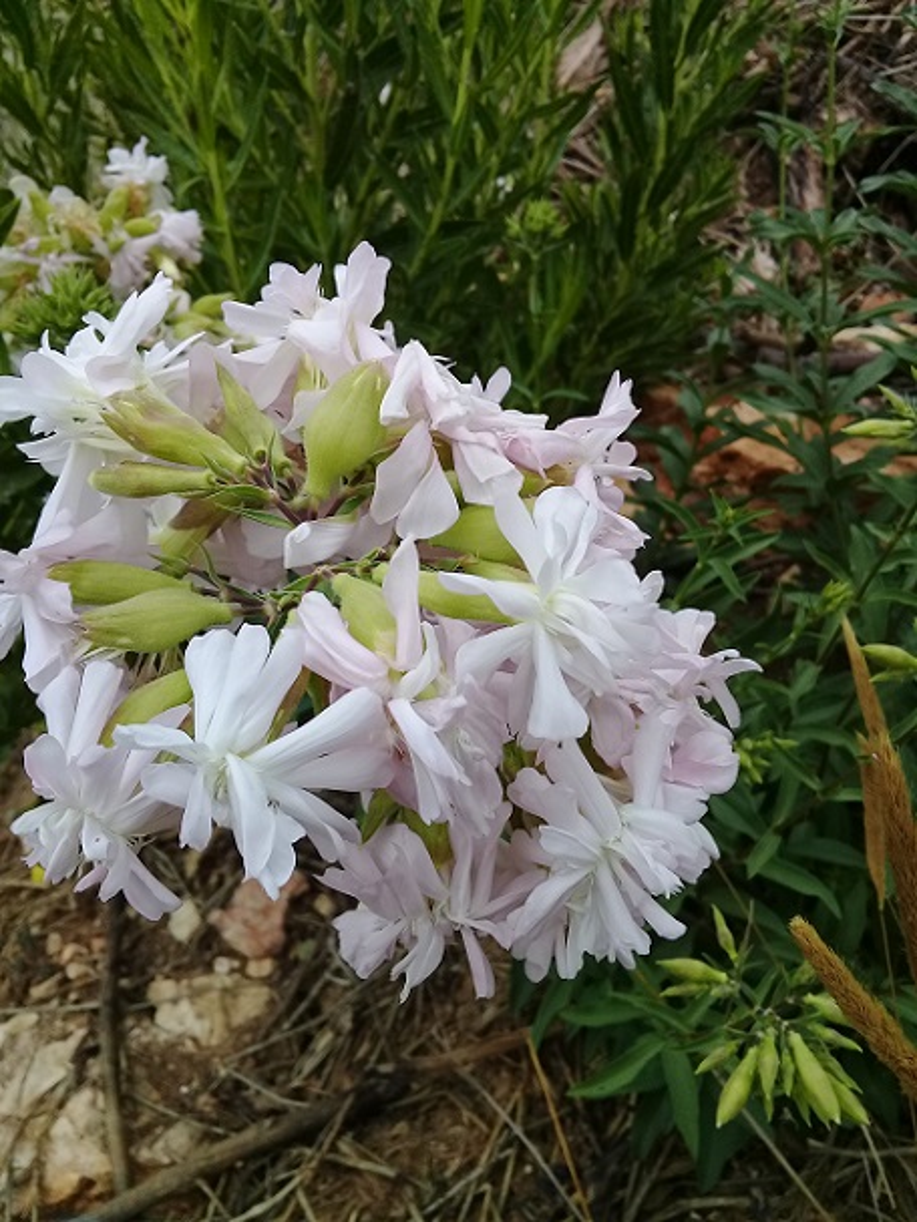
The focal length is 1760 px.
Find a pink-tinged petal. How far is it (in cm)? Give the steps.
Pixel: (326, 734)
Edge pixels: (258, 766), (381, 708)
Span in the image = sqrt((381 - 258)**2 + (766 - 708)**2) = 136 px
Physical span ~ 1.9 cm
Distance = focal length * physical span / span in the image = 1760 * 1.9 / 136 = 24.6 cm
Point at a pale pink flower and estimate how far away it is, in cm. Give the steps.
Pixel: (93, 792)
Edge pixels: (69, 668), (143, 915)
Span in the image = sqrt((143 - 69)**2 + (915 - 668)**2) = 258 px
Physical span ~ 4.0 cm
Distance = focal length * physical span / span in the image = 1760 * 4.0 / 258 = 27.3 cm
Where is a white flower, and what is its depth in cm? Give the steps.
Pixel: (258, 758)
Edge pixels: (186, 654), (340, 849)
Span in the image = sqrt((340 - 186)**2 + (849 - 654)**2) = 248 px
Physical span ~ 3.6 cm
Distance = focal length * physical span / span in the image = 1760 * 3.6 / 248 = 25.5 cm
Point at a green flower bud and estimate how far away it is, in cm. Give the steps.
Pixel: (155, 620)
Edge pixels: (87, 632), (232, 607)
Span in the image = sqrt((232 - 87)**2 + (632 - 607)**2) = 147 px
Physical span ~ 2.3 cm
Distance = focal length * physical span / span in the image = 1760 * 2.3 / 147 = 27.5 cm
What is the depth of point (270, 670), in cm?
25.5
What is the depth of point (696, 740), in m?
0.294
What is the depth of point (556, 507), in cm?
26.9
